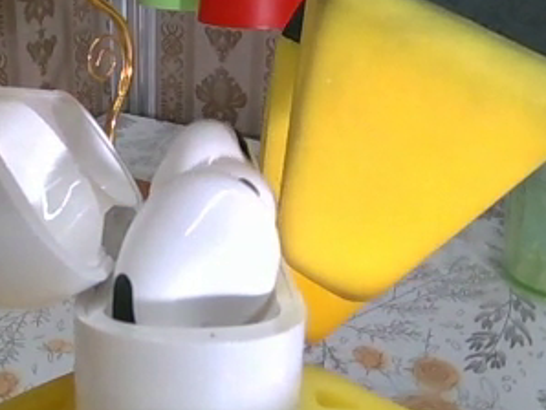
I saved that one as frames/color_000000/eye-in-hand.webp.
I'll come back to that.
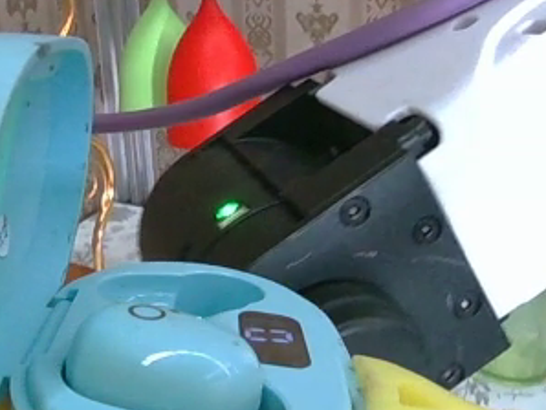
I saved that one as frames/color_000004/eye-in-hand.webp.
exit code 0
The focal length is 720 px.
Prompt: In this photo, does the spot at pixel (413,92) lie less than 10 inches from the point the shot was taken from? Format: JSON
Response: {"result": true}

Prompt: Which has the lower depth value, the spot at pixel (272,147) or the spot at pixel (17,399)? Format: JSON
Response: {"result": "spot at pixel (17,399)"}

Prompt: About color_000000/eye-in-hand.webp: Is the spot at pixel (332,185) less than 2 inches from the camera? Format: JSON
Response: {"result": false}

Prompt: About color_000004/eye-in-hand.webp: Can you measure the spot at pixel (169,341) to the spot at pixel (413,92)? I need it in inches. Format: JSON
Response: {"result_in": 4}

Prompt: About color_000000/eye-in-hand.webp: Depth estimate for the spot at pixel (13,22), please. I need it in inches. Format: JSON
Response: {"result_in": 27}

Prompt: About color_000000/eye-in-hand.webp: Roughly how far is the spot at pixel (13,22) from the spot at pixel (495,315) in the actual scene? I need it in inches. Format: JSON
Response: {"result_in": 20}

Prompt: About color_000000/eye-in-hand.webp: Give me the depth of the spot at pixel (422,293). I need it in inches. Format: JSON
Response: {"result_in": 21}

